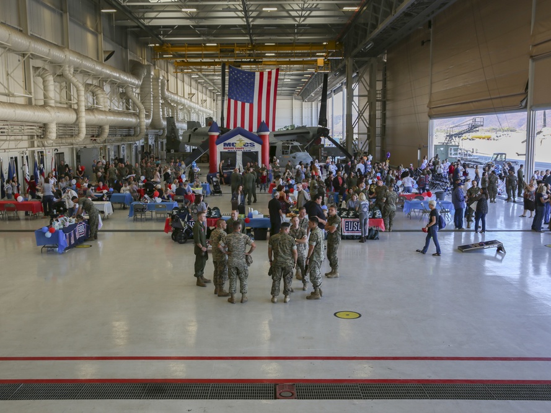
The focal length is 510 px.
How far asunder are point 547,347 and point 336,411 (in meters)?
3.37

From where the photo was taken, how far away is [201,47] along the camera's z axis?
126 ft

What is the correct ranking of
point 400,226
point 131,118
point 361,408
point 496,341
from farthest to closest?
point 131,118
point 400,226
point 496,341
point 361,408

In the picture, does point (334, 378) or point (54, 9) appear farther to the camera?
point (54, 9)

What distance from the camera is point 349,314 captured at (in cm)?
808

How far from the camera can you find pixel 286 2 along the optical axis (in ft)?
93.4

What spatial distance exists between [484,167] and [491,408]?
1700 centimetres

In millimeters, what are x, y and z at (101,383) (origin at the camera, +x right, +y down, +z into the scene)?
(-2008, 2050, 5870)

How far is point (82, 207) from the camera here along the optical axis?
13580 mm

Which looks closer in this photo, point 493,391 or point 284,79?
point 493,391

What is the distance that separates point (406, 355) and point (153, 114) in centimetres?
3545

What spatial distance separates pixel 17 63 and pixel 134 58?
57.5ft

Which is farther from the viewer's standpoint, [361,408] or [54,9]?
[54,9]

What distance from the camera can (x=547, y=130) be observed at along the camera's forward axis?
21762mm

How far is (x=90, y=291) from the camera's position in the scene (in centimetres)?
932

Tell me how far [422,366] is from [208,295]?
4.17m

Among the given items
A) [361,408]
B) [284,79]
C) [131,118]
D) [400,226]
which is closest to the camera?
[361,408]

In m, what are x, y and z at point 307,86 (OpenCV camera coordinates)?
(4.23, -15.81, 66.98)

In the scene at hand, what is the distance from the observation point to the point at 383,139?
128ft

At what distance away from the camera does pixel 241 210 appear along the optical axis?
45.7ft

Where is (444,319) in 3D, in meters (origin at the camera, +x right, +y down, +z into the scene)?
(2.59, 1.74, 7.85)

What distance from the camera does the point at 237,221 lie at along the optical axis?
28.0 ft

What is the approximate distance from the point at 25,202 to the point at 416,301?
13.6m
